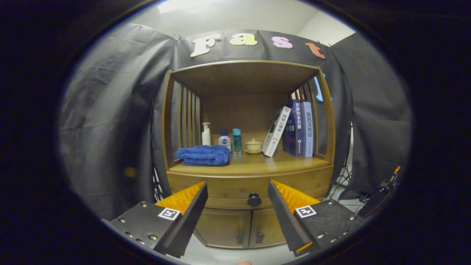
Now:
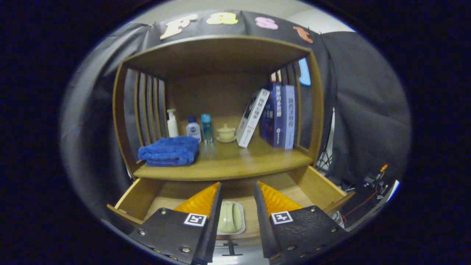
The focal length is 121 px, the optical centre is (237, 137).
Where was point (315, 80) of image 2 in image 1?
[326, 95]
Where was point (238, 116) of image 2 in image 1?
[264, 132]
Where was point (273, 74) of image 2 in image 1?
[293, 93]
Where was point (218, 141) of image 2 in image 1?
[246, 152]
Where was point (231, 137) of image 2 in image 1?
[258, 149]
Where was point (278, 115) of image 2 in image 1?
[298, 127]
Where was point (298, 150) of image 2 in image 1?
[317, 157]
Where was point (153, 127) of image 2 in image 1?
[190, 136]
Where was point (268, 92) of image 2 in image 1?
[289, 109]
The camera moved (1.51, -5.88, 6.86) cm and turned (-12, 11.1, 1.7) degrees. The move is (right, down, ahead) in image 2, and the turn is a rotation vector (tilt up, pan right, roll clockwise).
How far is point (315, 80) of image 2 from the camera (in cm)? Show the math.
Match in image 1: (326, 95)
Lens distortion: too large to triangulate
Depth by eye: about 24.8 cm
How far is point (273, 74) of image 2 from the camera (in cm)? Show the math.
Match in image 1: (293, 93)
Lens distortion: too large to triangulate
Depth by eye: about 49.9 cm
